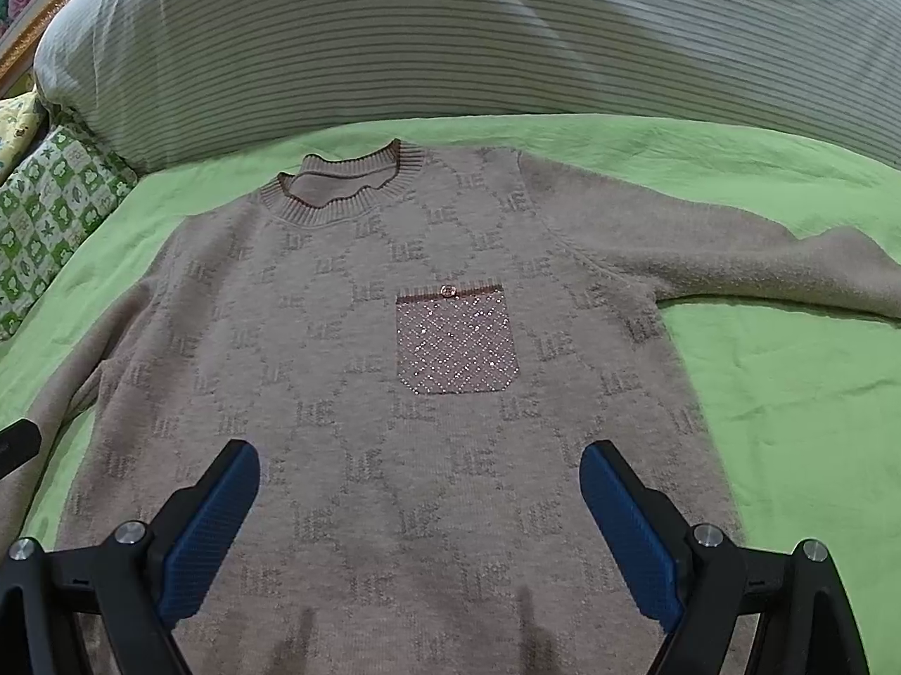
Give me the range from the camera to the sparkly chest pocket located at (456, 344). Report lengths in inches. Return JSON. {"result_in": 10.8}
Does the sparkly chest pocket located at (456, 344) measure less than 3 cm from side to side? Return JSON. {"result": false}
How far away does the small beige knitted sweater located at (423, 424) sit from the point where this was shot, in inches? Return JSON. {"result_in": 9.6}
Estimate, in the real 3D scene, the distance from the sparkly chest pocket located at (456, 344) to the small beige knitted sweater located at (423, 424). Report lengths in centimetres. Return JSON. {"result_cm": 5.7}
